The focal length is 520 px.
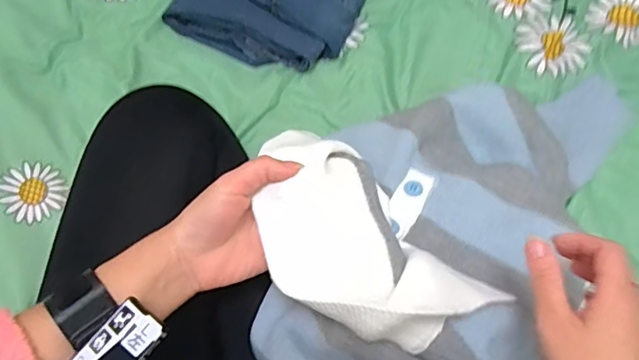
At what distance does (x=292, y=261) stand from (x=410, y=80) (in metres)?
0.333

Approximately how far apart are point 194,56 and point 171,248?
330 mm

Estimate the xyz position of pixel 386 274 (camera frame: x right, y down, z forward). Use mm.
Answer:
(51, 72, 409)

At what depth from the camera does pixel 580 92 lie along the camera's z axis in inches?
24.87

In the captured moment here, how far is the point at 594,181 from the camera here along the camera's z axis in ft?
2.014

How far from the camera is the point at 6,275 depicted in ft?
1.690

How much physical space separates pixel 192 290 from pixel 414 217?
215 mm

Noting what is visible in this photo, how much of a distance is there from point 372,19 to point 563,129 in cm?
26.8

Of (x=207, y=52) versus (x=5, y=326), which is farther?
(x=207, y=52)

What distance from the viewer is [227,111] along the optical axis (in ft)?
1.967

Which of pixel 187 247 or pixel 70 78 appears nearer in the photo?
pixel 187 247

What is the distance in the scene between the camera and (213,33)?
643 mm

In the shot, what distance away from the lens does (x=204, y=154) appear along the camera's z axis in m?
0.475

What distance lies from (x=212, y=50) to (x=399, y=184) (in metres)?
0.298

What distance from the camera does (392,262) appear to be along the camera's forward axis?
0.415m

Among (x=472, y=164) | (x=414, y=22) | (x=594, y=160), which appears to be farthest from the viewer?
(x=414, y=22)

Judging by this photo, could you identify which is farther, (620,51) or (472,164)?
(620,51)

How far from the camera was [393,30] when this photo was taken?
0.661 metres

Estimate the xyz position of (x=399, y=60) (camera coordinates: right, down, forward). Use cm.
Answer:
(9.9, -15.0, 64.7)

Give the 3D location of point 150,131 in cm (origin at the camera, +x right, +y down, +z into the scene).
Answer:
(-15.6, -4.5, 47.7)

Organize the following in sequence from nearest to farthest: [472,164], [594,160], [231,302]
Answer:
[231,302] → [472,164] → [594,160]

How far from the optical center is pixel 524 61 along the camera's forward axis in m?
0.652

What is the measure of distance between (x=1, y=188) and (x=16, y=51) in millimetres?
167
